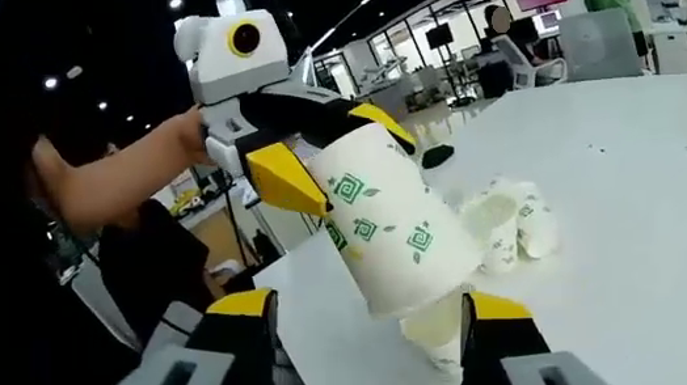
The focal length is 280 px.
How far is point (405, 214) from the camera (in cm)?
11.6
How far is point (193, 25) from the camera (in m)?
0.168
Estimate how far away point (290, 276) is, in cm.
49.5
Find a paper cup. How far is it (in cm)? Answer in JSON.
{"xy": [408, 250], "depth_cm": 11.1}
